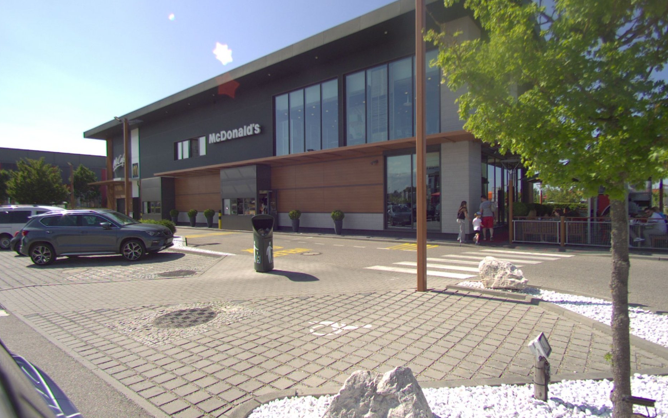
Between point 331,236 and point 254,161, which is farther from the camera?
point 254,161

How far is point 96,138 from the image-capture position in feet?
119

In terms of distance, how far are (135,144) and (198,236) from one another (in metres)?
18.8

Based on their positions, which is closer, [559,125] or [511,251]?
[559,125]

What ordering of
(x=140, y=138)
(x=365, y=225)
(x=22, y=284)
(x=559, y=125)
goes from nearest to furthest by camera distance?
1. (x=559, y=125)
2. (x=22, y=284)
3. (x=365, y=225)
4. (x=140, y=138)

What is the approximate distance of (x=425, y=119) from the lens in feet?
20.6

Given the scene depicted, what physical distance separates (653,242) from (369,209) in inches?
400

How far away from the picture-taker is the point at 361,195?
17.2 metres

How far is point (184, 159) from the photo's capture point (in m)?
27.9

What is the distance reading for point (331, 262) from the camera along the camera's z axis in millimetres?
10113

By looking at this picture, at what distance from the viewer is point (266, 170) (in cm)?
2112

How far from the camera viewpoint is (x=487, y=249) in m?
12.4

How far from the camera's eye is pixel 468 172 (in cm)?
1411

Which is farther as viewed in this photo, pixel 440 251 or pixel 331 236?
pixel 331 236

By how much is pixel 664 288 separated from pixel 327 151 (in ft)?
40.8

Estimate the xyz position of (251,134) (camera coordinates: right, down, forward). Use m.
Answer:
(-5.13, -4.48, 21.93)

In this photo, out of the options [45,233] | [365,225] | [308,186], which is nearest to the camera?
[45,233]

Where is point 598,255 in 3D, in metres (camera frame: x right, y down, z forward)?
(7.75, 1.32, 10.60)

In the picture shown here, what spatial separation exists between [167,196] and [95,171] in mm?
58079

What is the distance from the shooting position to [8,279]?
8.96m

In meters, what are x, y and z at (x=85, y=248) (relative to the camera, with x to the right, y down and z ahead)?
(-7.60, 1.16, 10.70)

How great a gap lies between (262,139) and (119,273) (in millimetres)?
13933

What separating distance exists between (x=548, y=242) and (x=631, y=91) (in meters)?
11.8
